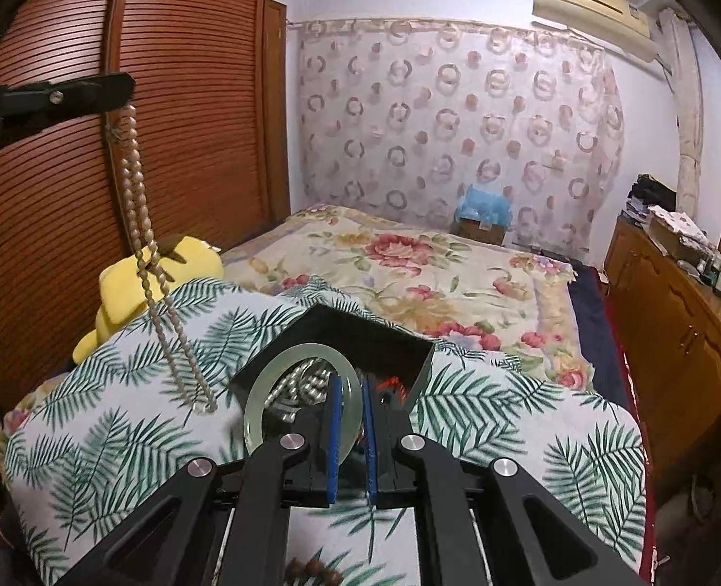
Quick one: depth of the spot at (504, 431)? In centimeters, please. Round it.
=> 23 centimeters
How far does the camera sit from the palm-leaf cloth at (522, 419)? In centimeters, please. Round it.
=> 24 centimeters
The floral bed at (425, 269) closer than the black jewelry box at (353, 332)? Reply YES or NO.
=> NO
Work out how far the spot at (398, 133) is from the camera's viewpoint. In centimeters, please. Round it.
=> 183 centimeters
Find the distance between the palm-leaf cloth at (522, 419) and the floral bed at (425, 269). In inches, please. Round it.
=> 34 inches
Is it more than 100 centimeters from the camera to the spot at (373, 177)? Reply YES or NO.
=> YES
